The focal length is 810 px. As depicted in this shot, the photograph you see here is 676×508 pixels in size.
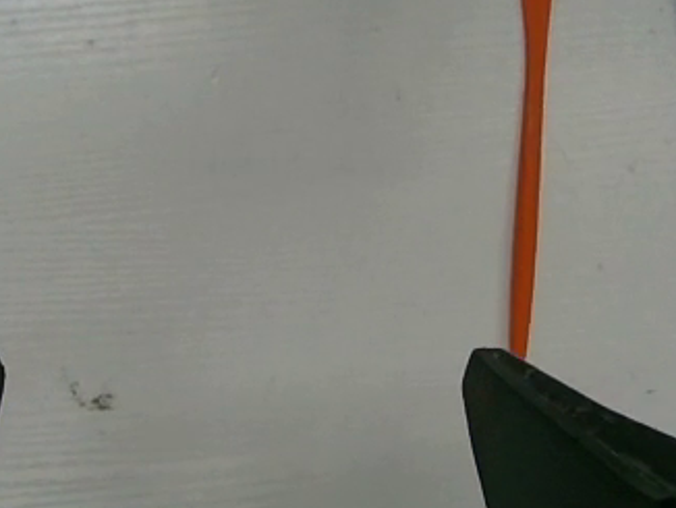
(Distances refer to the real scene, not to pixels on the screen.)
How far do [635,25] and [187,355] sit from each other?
207 mm

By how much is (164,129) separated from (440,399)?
0.14m

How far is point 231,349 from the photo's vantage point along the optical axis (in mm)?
298

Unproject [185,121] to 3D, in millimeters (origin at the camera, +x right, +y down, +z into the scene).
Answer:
(-55, -48, 289)

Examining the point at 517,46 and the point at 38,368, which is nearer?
the point at 38,368

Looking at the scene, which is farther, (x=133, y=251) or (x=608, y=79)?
(x=608, y=79)

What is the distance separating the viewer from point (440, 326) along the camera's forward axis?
12.23 inches

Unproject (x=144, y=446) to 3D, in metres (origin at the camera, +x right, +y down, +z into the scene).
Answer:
(-0.072, 0.072, 0.295)

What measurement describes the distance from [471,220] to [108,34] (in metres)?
0.15

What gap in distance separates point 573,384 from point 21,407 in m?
0.21

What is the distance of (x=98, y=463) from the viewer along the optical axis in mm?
293

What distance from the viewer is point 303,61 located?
294mm

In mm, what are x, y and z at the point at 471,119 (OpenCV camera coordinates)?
(49, -50, 306)

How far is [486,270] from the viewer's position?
0.31 metres

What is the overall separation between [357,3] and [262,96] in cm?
4.8

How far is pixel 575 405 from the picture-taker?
113mm

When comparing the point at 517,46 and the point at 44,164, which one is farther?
the point at 517,46

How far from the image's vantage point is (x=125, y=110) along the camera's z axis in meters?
0.28

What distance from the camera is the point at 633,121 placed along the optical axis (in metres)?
0.32

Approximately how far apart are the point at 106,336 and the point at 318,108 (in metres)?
0.11

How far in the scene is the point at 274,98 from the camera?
0.963ft
